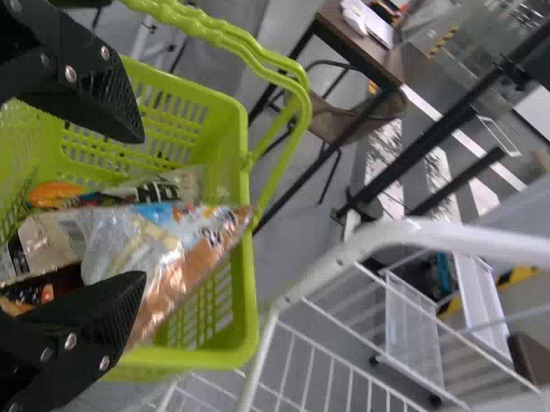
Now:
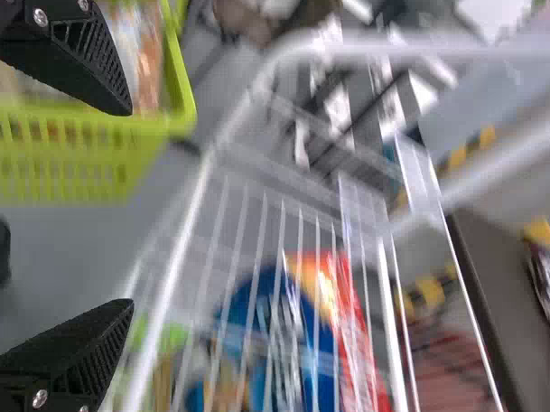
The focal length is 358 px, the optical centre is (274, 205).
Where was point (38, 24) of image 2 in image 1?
on the gripper
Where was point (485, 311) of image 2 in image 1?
out of view
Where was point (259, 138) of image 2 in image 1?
[310, 224]
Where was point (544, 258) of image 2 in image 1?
out of view
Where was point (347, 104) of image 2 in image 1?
[402, 200]
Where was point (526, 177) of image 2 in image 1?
out of view
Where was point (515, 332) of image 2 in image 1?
out of view
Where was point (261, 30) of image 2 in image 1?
[327, 123]
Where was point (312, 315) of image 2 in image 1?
out of view
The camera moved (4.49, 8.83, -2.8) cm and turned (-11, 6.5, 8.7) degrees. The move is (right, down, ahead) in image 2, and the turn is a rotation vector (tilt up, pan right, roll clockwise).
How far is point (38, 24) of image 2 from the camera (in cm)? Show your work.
Match in image 1: it moves with the camera, so can't triangulate
Estimated depth ≈ 9.9 cm
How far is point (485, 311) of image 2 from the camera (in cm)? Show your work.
Match in image 1: out of view, so can't triangulate
Estimated depth ≈ 88.4 cm
